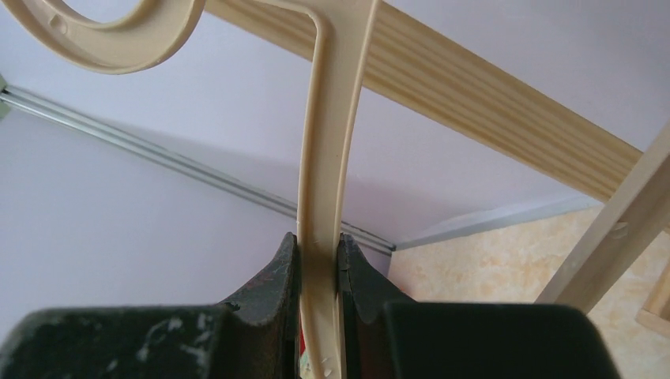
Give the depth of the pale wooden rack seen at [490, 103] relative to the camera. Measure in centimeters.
22.5 cm.
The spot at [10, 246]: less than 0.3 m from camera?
No.
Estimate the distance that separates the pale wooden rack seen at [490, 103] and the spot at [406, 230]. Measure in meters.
0.687 m.
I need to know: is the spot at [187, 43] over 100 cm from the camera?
No.
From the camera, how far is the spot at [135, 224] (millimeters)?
740 mm.
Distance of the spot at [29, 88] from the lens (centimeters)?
69.0 cm.
